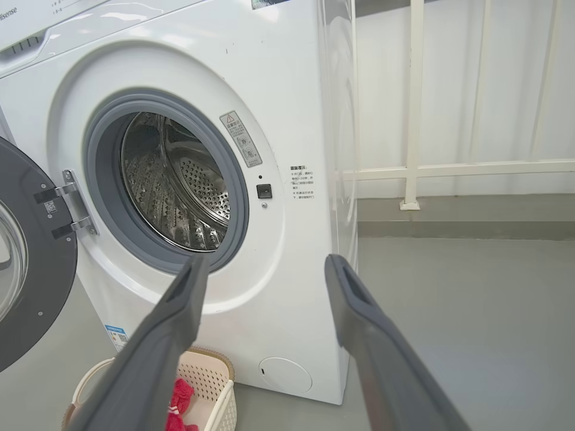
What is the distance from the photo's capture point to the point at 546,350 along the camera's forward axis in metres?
0.635

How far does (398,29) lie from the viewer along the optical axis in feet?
3.079

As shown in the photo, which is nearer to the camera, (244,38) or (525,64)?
(244,38)

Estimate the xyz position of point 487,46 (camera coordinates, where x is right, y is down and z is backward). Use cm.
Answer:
(58.9, -49.8, -90.2)

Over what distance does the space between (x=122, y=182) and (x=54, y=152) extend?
4.87 inches

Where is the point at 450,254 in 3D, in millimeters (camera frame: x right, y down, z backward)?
(522, 126, -1006)

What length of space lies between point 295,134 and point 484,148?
92.9 cm

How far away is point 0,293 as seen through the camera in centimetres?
42.0

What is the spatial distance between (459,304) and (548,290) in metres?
0.230

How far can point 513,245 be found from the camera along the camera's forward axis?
1.010 metres

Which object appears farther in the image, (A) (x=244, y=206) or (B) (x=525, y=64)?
(B) (x=525, y=64)

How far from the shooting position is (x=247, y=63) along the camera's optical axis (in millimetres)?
337

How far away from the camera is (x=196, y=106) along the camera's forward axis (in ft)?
1.274

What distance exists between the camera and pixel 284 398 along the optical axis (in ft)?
1.931

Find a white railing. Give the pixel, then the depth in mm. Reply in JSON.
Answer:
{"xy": [413, 108], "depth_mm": 970}

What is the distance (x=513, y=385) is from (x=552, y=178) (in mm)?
806

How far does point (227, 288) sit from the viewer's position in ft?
1.687
